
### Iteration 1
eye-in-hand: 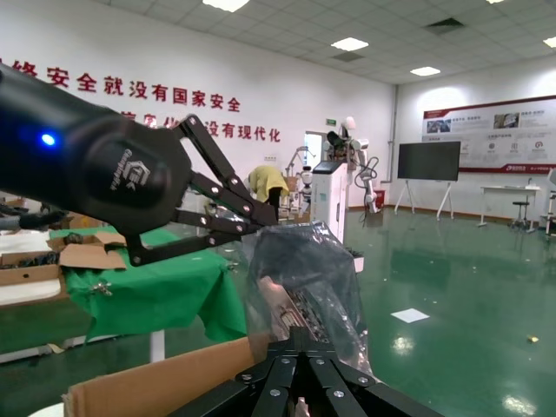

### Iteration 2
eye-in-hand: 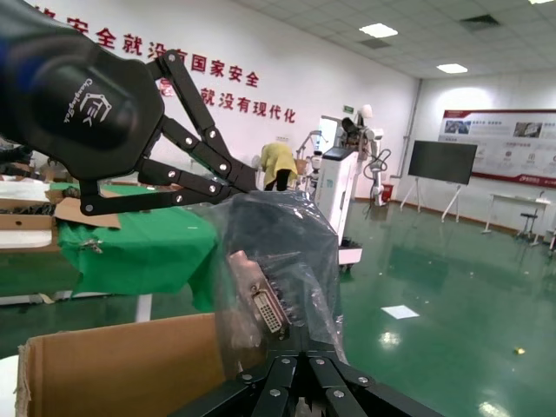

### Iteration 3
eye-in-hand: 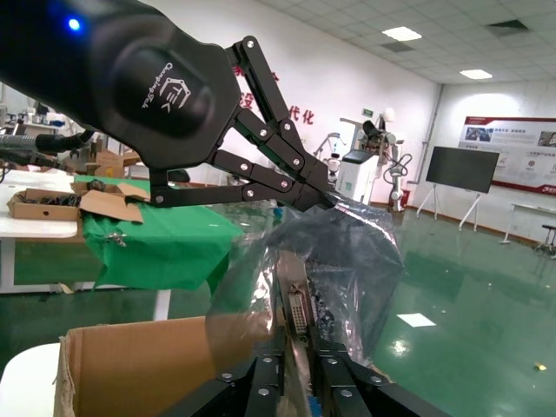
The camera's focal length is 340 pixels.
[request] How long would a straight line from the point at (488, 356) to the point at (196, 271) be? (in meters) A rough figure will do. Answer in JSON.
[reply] {"estimate_m": 2.1}
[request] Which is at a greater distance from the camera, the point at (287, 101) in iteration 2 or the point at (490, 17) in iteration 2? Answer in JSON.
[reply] {"estimate": "point at (287, 101) in iteration 2"}
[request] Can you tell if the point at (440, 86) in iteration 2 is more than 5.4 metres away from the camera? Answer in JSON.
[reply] {"estimate": true}
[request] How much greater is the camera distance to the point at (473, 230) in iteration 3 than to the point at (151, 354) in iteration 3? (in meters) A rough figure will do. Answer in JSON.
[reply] {"estimate_m": 7.0}
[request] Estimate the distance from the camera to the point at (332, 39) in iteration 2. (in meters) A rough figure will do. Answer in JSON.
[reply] {"estimate_m": 7.2}
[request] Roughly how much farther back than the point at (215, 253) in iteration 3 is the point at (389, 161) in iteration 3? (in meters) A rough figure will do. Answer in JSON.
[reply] {"estimate_m": 1.8}
